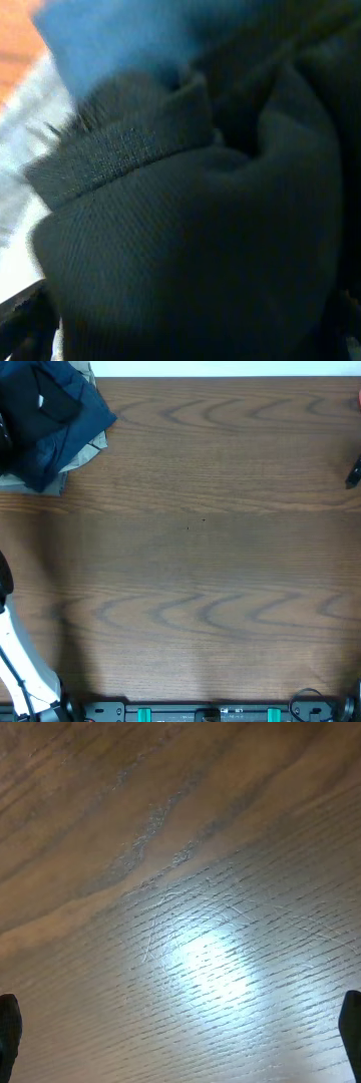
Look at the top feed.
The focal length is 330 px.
Which way, and how far, should the hand shift sideways to be centered on the black garment @ (198,210)?
right: 0.3 centimetres
In the tool frame, what's the up-or-down component of the offset to the black garment @ (198,210) from the tool axis?
A: down: 3.6 centimetres
B: up: 3.6 centimetres
B
I'd like the distance from the camera to the black garment @ (198,210).
A: 6.9 centimetres
B: 14.1 centimetres
A
